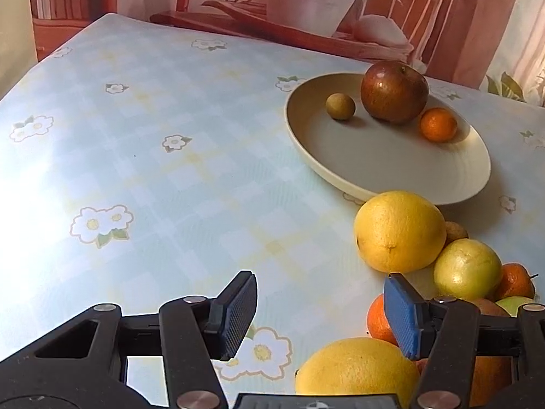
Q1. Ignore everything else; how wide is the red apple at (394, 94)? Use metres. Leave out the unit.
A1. 0.066

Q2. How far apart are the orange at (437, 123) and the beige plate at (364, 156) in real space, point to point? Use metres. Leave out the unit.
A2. 0.086

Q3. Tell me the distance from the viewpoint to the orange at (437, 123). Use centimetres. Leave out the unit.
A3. 39.0

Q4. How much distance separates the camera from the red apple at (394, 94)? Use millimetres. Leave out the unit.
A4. 375

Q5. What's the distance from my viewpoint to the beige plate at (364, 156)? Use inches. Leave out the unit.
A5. 14.4

